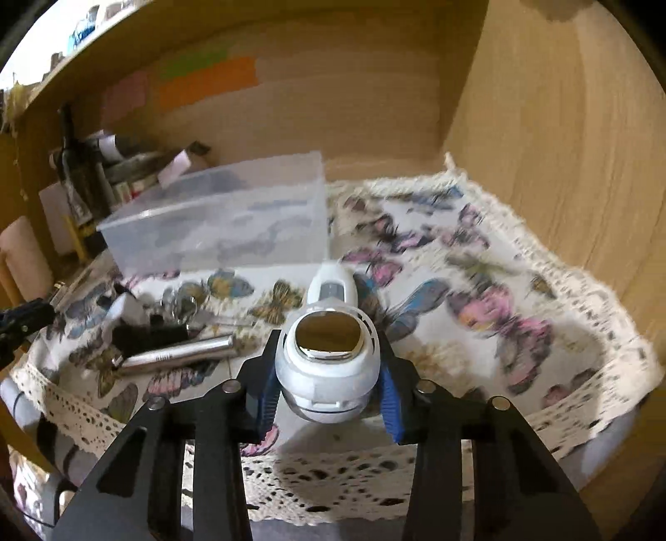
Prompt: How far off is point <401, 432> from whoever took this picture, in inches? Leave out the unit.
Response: 2.4

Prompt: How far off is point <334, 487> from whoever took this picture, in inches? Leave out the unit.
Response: 3.2

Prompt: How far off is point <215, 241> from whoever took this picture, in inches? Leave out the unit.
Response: 8.5

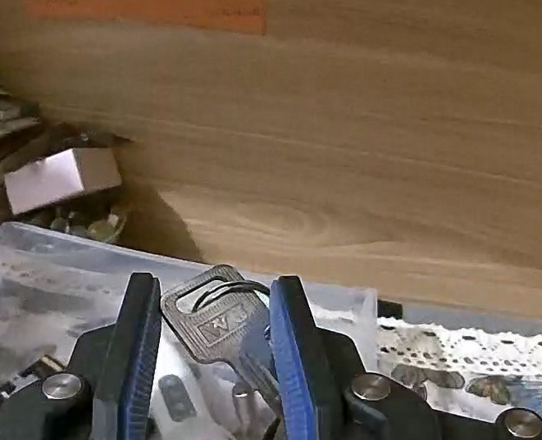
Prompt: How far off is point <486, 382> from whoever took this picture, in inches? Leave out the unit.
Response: 13.1

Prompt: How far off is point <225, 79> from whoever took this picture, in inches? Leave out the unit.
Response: 14.7

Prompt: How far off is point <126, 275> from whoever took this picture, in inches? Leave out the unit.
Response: 13.8

